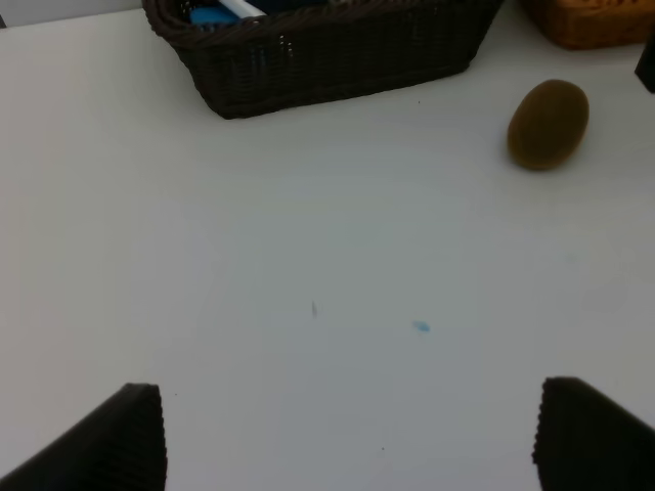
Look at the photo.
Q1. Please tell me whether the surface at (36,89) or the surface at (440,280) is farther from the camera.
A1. The surface at (36,89)

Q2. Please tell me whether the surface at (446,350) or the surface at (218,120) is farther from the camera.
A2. The surface at (218,120)

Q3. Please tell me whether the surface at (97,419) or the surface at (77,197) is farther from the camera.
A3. The surface at (77,197)

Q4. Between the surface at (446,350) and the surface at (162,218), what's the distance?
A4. Approx. 22.5 cm

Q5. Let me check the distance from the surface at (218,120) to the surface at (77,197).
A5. Approx. 13.1 cm

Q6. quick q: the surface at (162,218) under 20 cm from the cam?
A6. No

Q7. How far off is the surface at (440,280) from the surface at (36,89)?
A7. Approx. 38.4 cm

